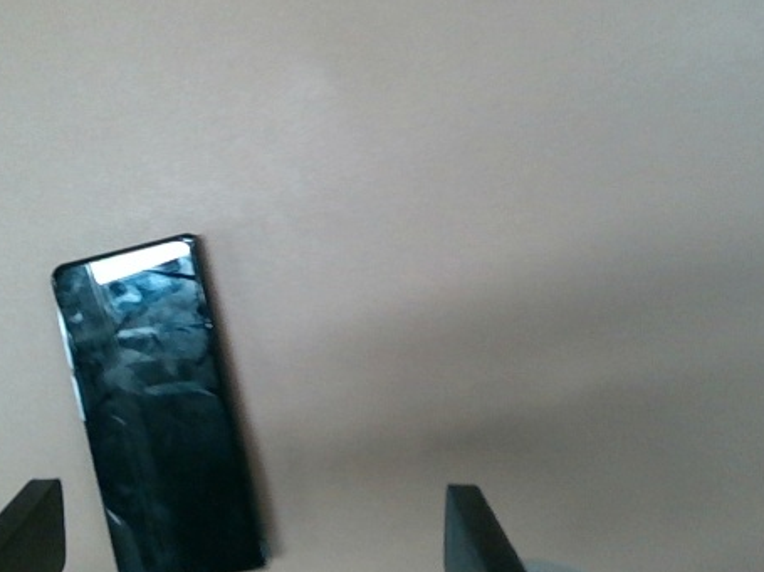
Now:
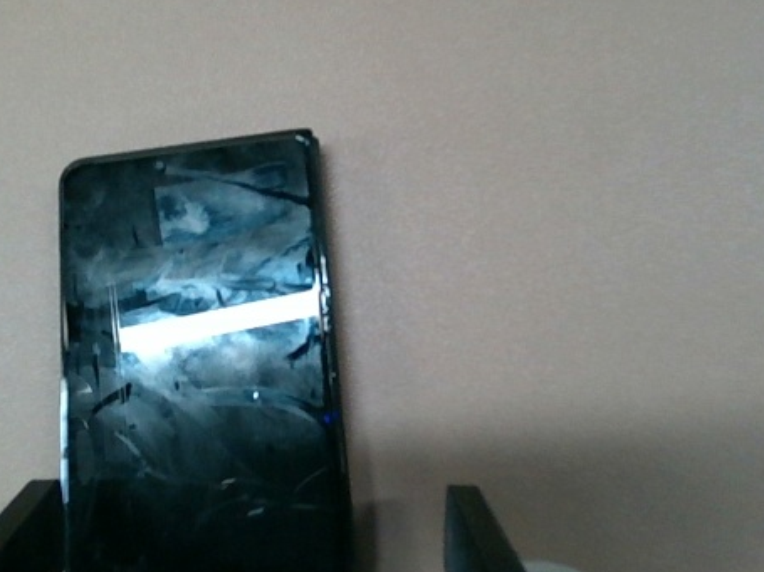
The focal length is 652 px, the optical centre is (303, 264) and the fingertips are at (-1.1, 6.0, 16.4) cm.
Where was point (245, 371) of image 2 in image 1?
[174, 374]
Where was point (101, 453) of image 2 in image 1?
[104, 426]
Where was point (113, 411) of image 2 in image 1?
[107, 405]
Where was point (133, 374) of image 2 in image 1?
[115, 383]
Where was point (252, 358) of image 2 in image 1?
[177, 367]
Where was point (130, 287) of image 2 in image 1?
[104, 337]
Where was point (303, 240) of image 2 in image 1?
[194, 300]
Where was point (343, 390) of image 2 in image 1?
[229, 375]
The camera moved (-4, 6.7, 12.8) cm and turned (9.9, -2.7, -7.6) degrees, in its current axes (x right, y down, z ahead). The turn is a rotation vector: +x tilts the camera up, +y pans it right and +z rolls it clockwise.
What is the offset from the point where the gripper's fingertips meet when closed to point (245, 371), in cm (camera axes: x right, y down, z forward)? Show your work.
Same point in image 1: (174, 374)
Lens distortion: small
Corrected for the turn = (174, 374) rotated by (-9.9, 2.7, 7.6) degrees = (179, 476)
Disparity in y = 476 − 371 = 105 px
Pixels from centre = 476 − 264 = 212 px
Depth = (focal length × move down − pixels from centre × move ahead) ÷ disparity = (652 × 6.7 − 212 × 12.8) ÷ 105 = (4368.4 − 2713.6) ÷ 105 = 1654.8 ÷ 105 = 15.8 cm
Right of the camera = (x − centre x) × depth ÷ focal length = (245 − 303) × 15.8 ÷ 652 = -1.4 cm
Down from the camera = (y − centre y) × depth ÷ focal length = (371 − 264) × 15.8 ÷ 652 = 2.6 cm
From the fingertips = (right, down, depth) − fingertips = (-1.4, 2.6, 15.8) − (-1.1, 6.0, 16.4) = (-0.3, -3.4, -0.6) cm
Would the fingertips close on that exact spot? no
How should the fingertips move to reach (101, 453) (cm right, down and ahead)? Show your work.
Same point in image 1: (104, 426)
Lens distortion: small
Corrected for the turn = (104, 426) rotated by (-9.9, 2.7, 7.6) degrees = (99, 521)
Disparity in y = 521 − 453 = 68 px
Pixels from centre = 521 − 264 = 257 px
Depth = (focal length × move down − pixels from centre × move ahead) ÷ disparity = (652 × 6.7 − 257 × 12.8) ÷ 68 = (4368.4 − 3289.6) ÷ 68 = 1078.8 ÷ 68 = 15.9 cm
Right of the camera = (x − centre x) × depth ÷ focal length = (101 − 303) × 15.9 ÷ 652 = -4.9 cm
Down from the camera = (y − centre y) × depth ÷ focal length = (453 − 264) × 15.9 ÷ 652 = 4.6 cm
From the fingertips = (right, down, depth) − fingertips = (-4.9, 4.6, 15.9) − (-1.1, 6.0, 16.4) = (-3.8, -1.4, -0.5) cm
Would the fingertips close on that exact spot? maybe
